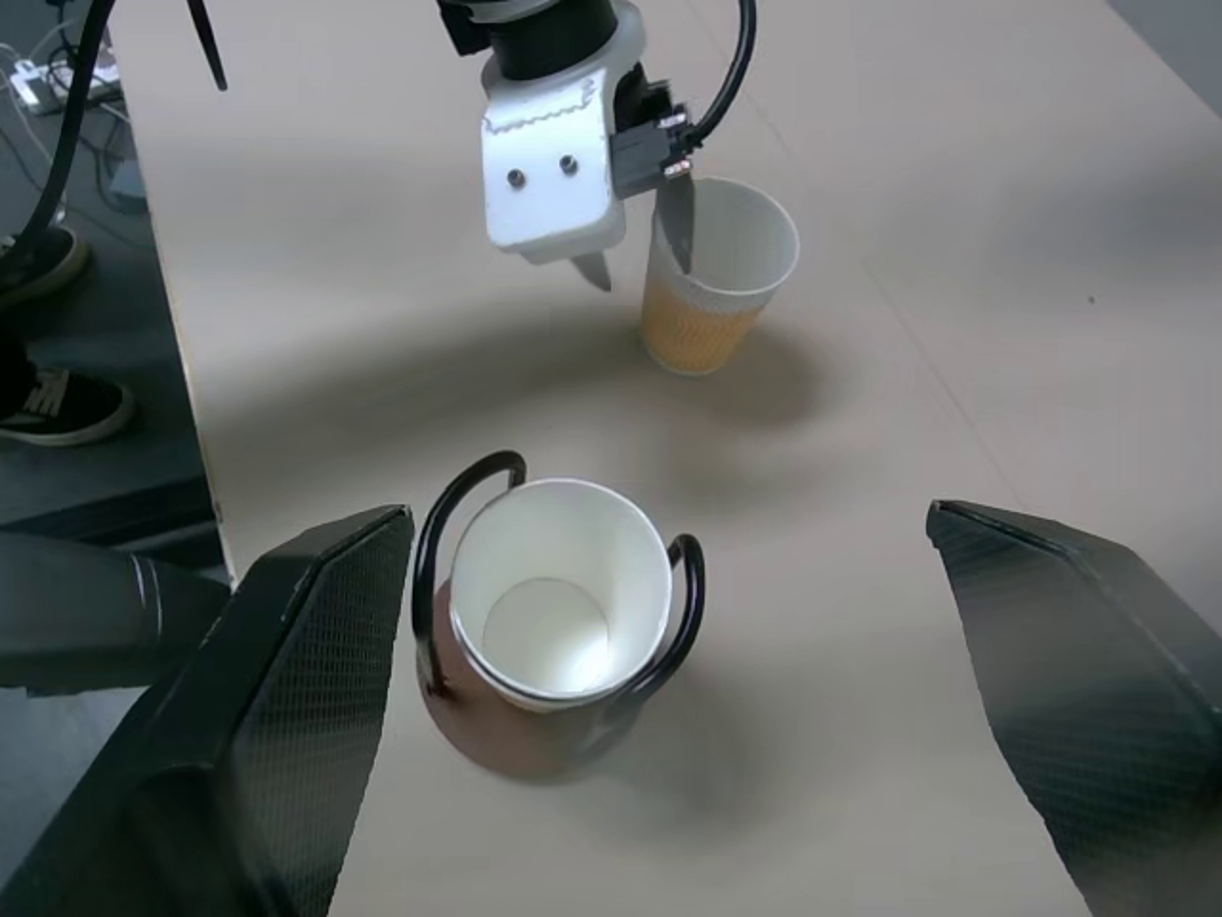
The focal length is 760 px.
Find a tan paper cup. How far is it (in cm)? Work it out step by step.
Location: (697, 316)
Endpoints: (648, 348), (760, 191)
Apparent span = sqrt((760 - 648)^2 + (348 - 191)^2) = 193 px
Physical span: about 10.0 cm
Depth = focal length * physical span / apparent span = 760 * 10.0 / 193 = 39.4 cm
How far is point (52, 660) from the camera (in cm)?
44.5
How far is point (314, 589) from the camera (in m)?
0.071
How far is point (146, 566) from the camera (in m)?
0.521
